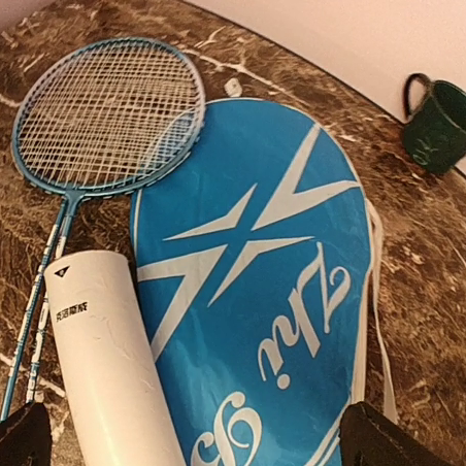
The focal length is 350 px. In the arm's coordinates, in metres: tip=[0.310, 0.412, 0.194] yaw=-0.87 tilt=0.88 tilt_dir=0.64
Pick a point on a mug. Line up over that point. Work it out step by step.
Mug: at (445, 126)
Going straight down, the gripper lands at: (180, 410)
Offset right in the picture ~ 0.279 m
Offset up in the picture ~ 0.253 m
Picture right, in the arm's axes = (cos(yaw), sin(yaw)) = (cos(-0.87), sin(-0.87)) = (0.645, -0.764)
Picture up, in the arm's axes = (-sin(yaw), cos(yaw)) = (0.764, 0.645)
Move = offset right * picture right + offset up * picture up = 0.279 * (0.645, -0.764) + 0.253 * (0.764, 0.645) = (0.373, -0.050) m
Target = tip + move = (0.310, 0.412) + (0.373, -0.050) = (0.683, 0.362) m
Distance to move = sqrt(0.373**2 + (-0.050)**2) = 0.376 m
Already lined up (within 0.02 m)? 0.376 >= 0.02, so no
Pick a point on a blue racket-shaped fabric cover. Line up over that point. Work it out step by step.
Blue racket-shaped fabric cover: at (253, 237)
Going straight down, the gripper lands at: (180, 410)
Offset right in the picture ~ 0.061 m
Offset up in the picture ~ 0.142 m
Picture right, in the arm's axes = (cos(yaw), sin(yaw)) = (cos(-0.87), sin(-0.87)) = (0.645, -0.764)
Picture up, in the arm's axes = (-sin(yaw), cos(yaw)) = (0.764, 0.645)
Move = offset right * picture right + offset up * picture up = 0.061 * (0.645, -0.764) + 0.142 * (0.764, 0.645) = (0.148, 0.045) m
Target = tip + move = (0.310, 0.412) + (0.148, 0.045) = (0.458, 0.457) m
Distance to move = sqrt(0.148**2 + 0.045**2) = 0.155 m
Already lined up (within 0.02 m)? 0.155 >= 0.02, so no
